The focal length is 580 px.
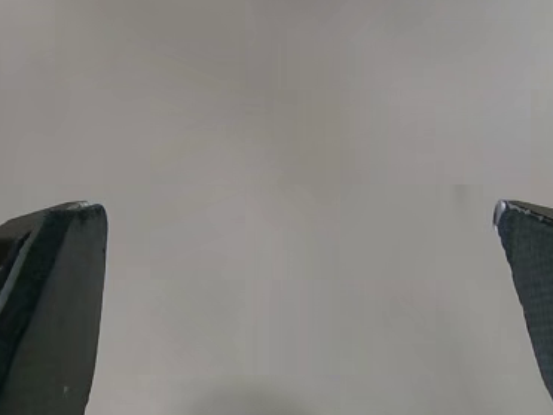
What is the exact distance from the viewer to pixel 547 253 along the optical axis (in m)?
0.089

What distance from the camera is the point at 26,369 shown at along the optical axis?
0.063m

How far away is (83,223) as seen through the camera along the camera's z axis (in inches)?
3.34

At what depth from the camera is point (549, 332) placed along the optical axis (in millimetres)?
89

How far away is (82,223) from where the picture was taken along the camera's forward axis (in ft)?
0.276
